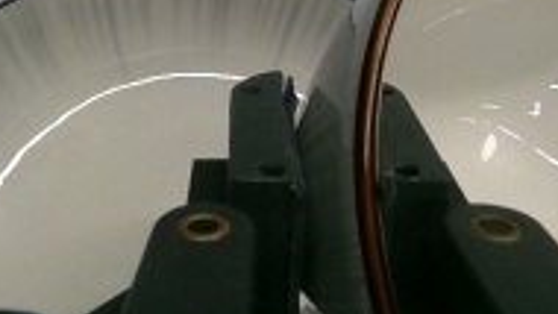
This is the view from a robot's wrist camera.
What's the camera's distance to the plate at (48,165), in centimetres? Roughly 16.5 cm.
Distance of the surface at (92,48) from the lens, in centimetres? Somewhere near 17.1 cm.
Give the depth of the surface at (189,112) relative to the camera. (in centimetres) Roughly 18.3 cm.
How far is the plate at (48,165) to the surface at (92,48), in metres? Close to 0.034 m.
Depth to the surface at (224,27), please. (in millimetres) Its depth is about 187 mm.
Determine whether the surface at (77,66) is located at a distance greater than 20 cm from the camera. no
